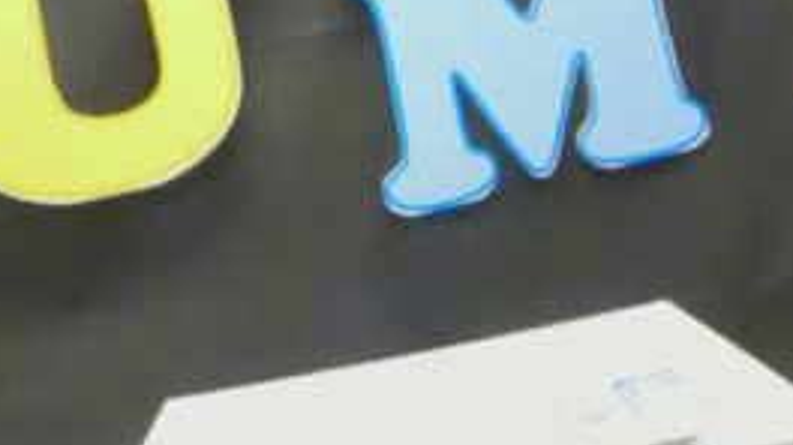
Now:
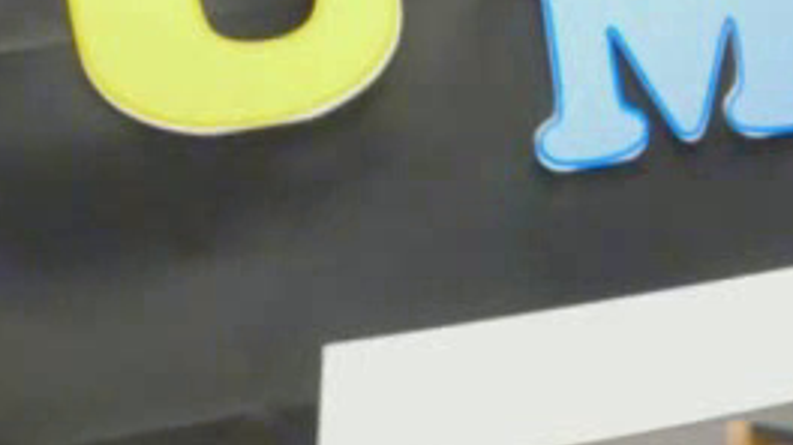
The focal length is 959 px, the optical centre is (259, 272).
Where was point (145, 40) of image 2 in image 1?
[5, 120]
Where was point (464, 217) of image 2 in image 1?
[320, 264]
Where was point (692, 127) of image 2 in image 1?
[544, 163]
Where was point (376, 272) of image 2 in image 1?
[240, 319]
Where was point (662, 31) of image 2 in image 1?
[509, 71]
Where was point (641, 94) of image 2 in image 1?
[489, 135]
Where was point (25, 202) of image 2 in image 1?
out of view
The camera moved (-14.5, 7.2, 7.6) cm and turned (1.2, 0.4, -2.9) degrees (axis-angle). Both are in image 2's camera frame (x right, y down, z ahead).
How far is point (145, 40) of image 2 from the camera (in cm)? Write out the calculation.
Match in image 1: (5, 120)
Lens distortion: too large to triangulate
Depth ≈ 84.7 cm
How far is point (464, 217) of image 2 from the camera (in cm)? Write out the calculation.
Match in image 1: (320, 264)
Lens distortion: too large to triangulate
Depth ≈ 89.2 cm
